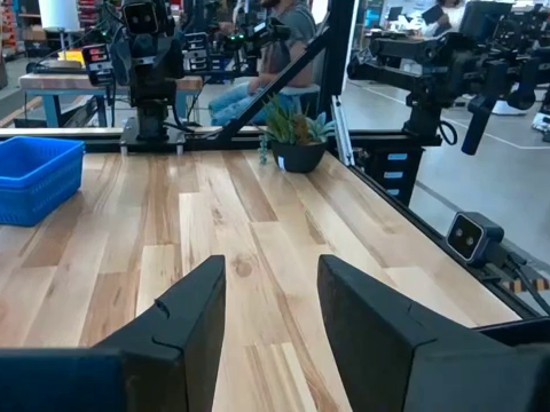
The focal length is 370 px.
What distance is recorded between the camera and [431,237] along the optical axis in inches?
19.79

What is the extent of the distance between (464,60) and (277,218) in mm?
435

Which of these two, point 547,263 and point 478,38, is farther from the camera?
point 547,263

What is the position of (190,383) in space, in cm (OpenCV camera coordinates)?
(-1.4, 2.9, 5.9)

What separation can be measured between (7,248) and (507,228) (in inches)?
113.74

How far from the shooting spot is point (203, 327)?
0.066m

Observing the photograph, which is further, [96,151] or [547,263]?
[547,263]

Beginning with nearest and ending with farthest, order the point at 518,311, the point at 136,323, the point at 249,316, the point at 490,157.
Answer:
the point at 136,323, the point at 249,316, the point at 518,311, the point at 490,157

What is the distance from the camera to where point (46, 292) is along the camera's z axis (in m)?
0.347

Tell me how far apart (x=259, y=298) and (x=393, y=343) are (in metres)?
0.310

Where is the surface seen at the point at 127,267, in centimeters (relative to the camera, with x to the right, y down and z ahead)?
(-16.2, 6.7, 39.4)

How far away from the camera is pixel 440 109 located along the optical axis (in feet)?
2.842

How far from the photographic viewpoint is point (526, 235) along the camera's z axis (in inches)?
100.29

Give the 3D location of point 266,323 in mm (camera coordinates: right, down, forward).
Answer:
(-8, 107, 338)

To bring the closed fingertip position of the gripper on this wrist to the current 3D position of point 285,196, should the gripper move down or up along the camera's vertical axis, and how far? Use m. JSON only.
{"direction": "up", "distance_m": 0.036}

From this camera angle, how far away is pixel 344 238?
0.488 m

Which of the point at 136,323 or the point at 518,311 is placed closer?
the point at 136,323

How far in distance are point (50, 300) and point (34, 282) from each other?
0.040 metres

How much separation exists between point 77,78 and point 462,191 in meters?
2.888

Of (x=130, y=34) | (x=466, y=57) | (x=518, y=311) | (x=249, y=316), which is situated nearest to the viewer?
(x=249, y=316)

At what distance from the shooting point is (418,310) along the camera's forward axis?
0.074 metres

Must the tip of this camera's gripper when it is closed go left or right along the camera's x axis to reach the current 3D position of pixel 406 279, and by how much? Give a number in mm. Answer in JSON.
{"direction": "right", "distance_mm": 142}

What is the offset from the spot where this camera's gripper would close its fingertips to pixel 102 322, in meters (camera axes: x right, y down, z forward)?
(-0.156, 0.085, 0.210)

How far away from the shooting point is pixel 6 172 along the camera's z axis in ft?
1.687

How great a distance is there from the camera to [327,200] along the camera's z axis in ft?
1.928

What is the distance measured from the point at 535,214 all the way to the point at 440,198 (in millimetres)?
641

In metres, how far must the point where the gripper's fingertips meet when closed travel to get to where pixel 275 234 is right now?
0.374
